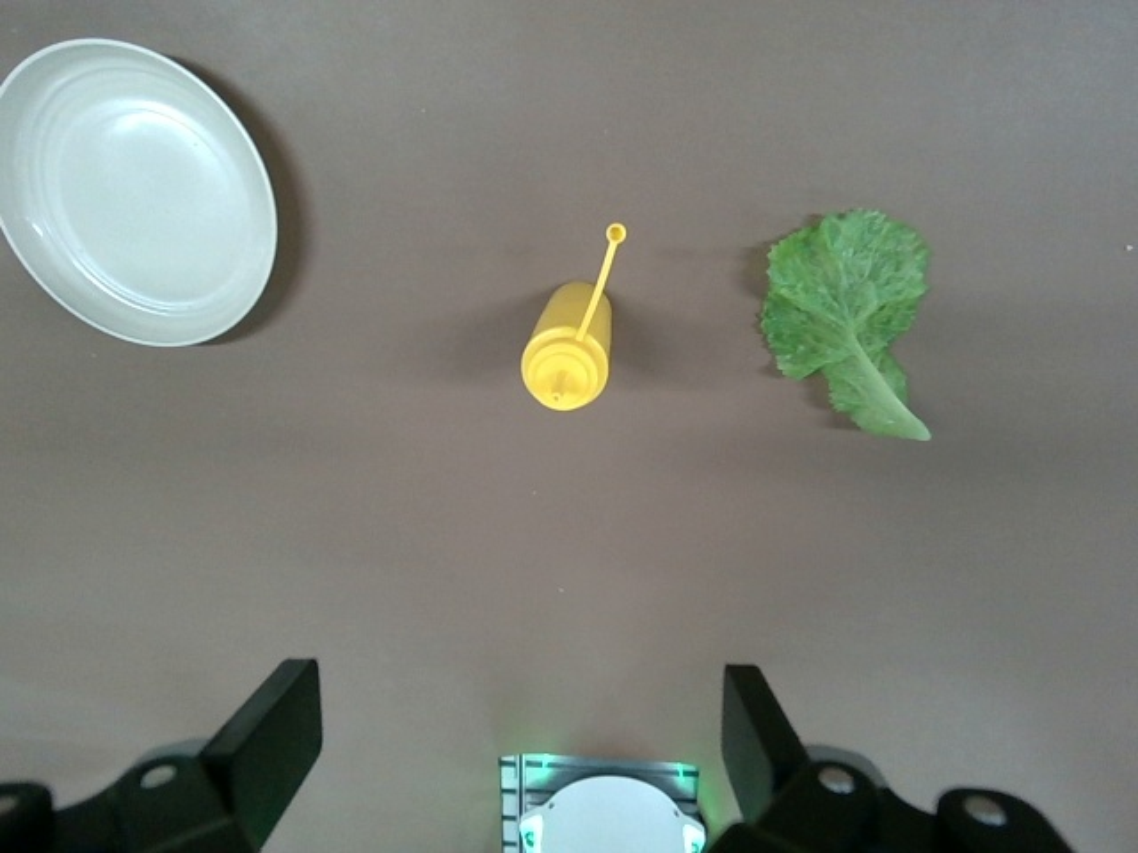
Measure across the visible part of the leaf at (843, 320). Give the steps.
True span ≈ 13.7 cm
Endpoints: (843, 214), (844, 411)
Apparent span = sqrt((844 - 843)^2 + (411 - 214)^2) = 197 px
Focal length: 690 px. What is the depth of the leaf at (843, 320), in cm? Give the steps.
Depth = focal length * true span / apparent span = 690 * 13.7 / 197 = 48.0 cm
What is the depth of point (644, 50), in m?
0.434
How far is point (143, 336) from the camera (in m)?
0.508
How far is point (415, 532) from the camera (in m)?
0.582
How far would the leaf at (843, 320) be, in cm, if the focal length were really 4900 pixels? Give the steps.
Depth = focal length * true span / apparent span = 4900 * 13.7 / 197 = 340.8 cm
